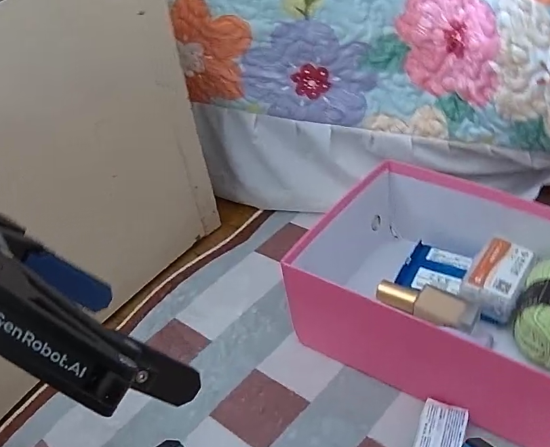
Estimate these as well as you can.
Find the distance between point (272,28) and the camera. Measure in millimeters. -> 569 millimeters
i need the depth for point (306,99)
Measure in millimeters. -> 615 millimeters
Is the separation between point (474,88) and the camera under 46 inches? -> yes
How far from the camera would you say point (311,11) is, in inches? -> 21.7 inches
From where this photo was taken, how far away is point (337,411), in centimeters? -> 43.0 centimeters
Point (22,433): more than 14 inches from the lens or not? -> yes
